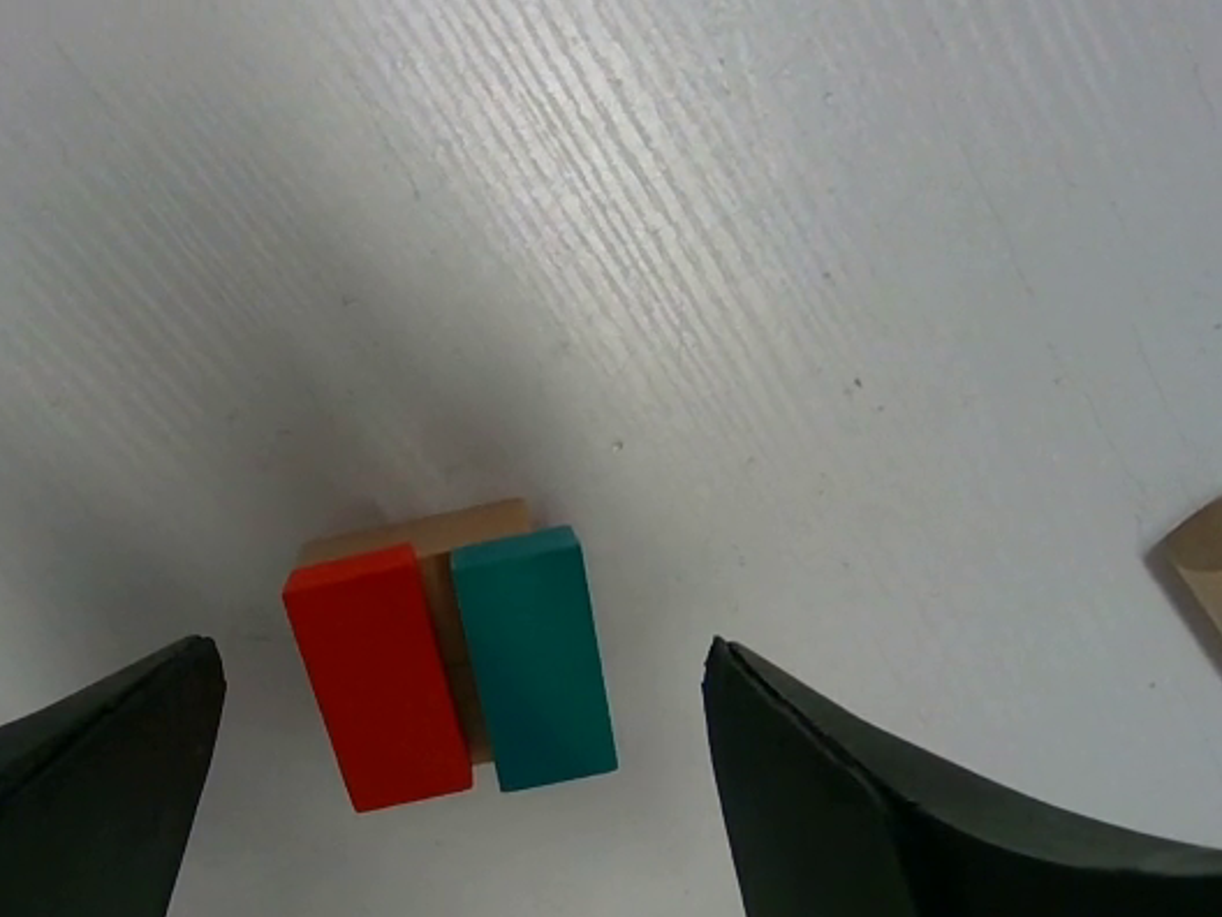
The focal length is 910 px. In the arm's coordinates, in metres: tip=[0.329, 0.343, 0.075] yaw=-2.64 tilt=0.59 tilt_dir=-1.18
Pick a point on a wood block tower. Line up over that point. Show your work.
Wood block tower: at (378, 677)
Where the gripper would land: (458, 614)
Gap right in the picture ≈ -0.015 m
Gap up in the picture ≈ -0.013 m
Picture right, in the arm's axes = (cos(yaw), sin(yaw)) = (cos(-2.64), sin(-2.64)) = (-0.877, -0.481)
Picture up, in the arm's axes = (-sin(yaw), cos(yaw)) = (0.481, -0.877)
Move = gap right × picture right + gap up × picture up = -0.015 × (-0.877, -0.481) + (-0.013) × (0.481, -0.877) = (0.007, 0.019) m
Target = tip + move = (0.329, 0.343) + (0.007, 0.019) = (0.336, 0.362) m
Length of the move = √(0.007² + 0.019²) = 0.02025 m
Lined up before moving (within 0.02 m)? 0.02025 ≥ 0.02, so no
